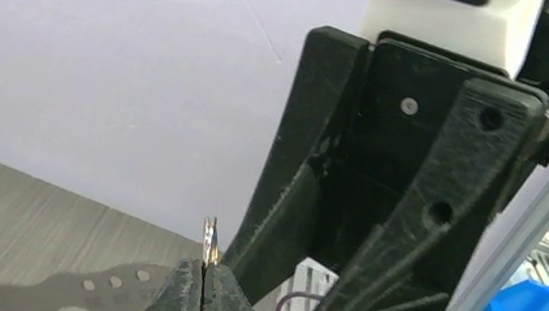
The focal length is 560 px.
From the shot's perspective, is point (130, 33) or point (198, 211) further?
point (198, 211)

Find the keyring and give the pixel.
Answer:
(210, 238)

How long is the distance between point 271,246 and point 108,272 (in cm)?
60.4

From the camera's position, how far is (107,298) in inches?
27.79

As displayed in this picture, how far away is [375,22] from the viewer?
220 millimetres

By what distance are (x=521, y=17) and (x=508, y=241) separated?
2.403 feet

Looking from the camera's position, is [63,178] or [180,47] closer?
[180,47]

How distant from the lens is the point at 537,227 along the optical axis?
835 millimetres

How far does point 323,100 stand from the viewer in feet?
0.676

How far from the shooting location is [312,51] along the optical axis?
209mm

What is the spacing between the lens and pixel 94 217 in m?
0.839

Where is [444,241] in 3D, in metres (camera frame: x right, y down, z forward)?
(0.058, 0.030, 0.202)

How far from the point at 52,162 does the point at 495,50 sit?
2.655ft

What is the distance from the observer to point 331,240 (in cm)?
23.8

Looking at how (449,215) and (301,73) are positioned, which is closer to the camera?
(449,215)

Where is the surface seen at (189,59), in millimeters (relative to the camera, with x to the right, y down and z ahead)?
(-122, -134, 797)

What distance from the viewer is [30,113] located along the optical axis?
0.852 meters

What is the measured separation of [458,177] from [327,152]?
49 millimetres
